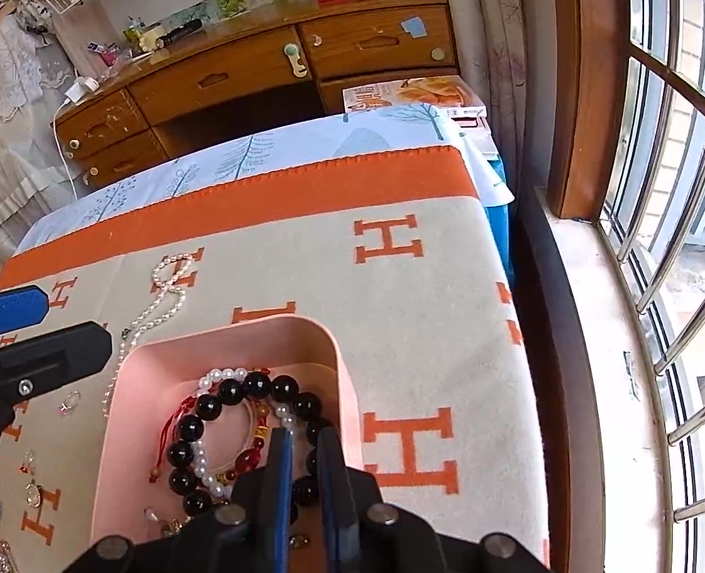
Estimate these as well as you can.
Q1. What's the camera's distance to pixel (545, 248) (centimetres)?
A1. 78.1 cm

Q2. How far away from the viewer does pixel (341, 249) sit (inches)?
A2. 10.7 in

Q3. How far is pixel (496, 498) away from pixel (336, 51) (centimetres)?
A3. 89.7 cm

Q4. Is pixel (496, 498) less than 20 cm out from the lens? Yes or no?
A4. Yes

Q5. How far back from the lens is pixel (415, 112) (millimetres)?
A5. 393 mm

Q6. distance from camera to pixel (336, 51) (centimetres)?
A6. 77.0 cm

